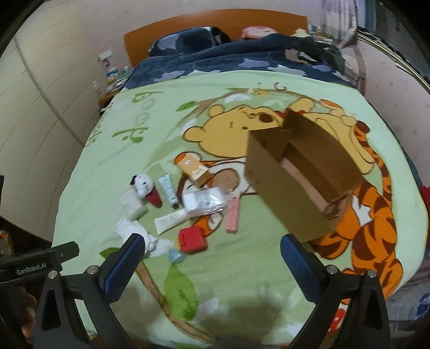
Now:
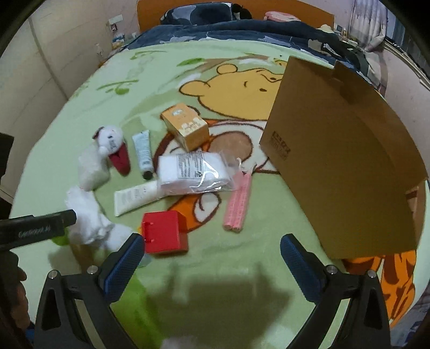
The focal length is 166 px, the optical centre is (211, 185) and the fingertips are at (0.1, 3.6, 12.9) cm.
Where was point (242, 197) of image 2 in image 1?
[235, 212]
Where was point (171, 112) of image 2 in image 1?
[182, 162]
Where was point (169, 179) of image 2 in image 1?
[192, 208]
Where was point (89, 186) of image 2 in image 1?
[134, 217]
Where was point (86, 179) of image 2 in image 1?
[132, 213]
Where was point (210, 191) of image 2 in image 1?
[216, 212]
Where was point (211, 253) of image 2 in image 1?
[221, 247]
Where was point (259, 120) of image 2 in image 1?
[243, 157]
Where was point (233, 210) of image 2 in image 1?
[230, 220]
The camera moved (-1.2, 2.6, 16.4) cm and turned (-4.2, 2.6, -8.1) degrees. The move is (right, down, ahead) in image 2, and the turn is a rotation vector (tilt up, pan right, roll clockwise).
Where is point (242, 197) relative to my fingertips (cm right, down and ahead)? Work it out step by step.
Match in image 1: (235, 212)
Lens distortion: small
Without the rotation = (235, 212) rotated by (4.2, -2.6, 8.1) degrees = (224, 202)
Disparity in x = 224 - 242 = -18 px
Pixels from centre = 224 - 211 = 13 px
Depth = (focal length × move right - pixels from centre × move ahead) / disparity = (166 × (-1.2) - 13 × 16.4) / (-18) = (-199.2 - 213.2) / (-18) = -412.4 / (-18) = 22.9 cm
Right of the camera = (x - centre x) × depth / focal length = (242 - 211) × 22.9 / 166 = 4.3 cm
Down from the camera = (y - centre y) × depth / focal length = (197 - 185) × 22.9 / 166 = 1.7 cm
Offset = (right, down, depth) - fingertips = (4.3, 1.7, 22.9) - (0.1, 3.6, 12.9) = (4.2, -1.9, 10.0) cm
Is that point where the fingertips would close? no
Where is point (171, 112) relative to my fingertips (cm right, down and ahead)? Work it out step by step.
Match in image 1: (182, 162)
Lens distortion: too large to triangulate
Estimated depth ≈ 27.3 cm
Right of the camera ≈ -7.4 cm
Down from the camera ≈ -13.3 cm
Offset = (right, down, depth) - fingertips = (-7.4, -13.3, 27.3) - (0.1, 3.6, 12.9) = (-7.5, -16.9, 14.4) cm
Is that point where the fingertips would close? no
